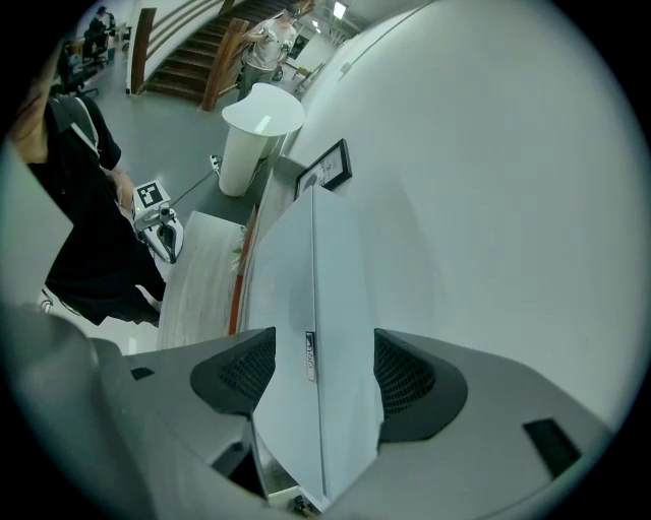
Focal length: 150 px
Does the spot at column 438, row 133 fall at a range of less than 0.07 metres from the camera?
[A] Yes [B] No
B

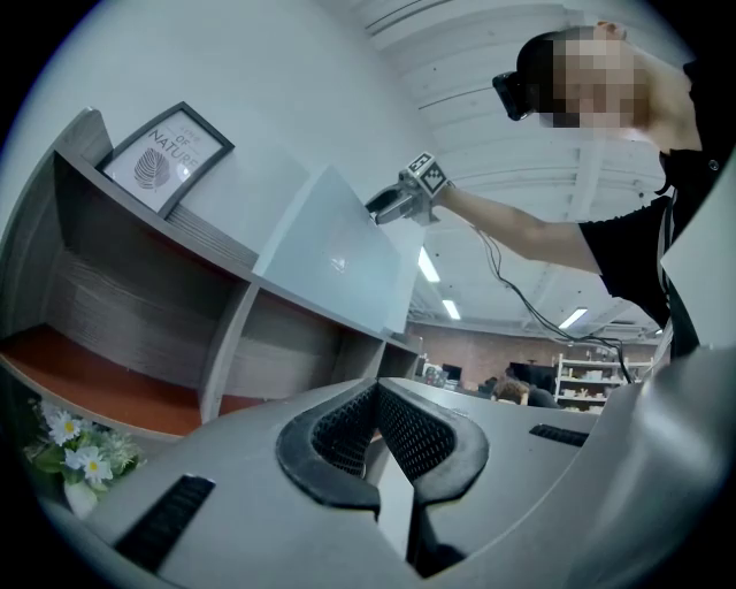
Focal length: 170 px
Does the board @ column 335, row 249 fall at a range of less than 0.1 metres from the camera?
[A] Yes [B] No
B

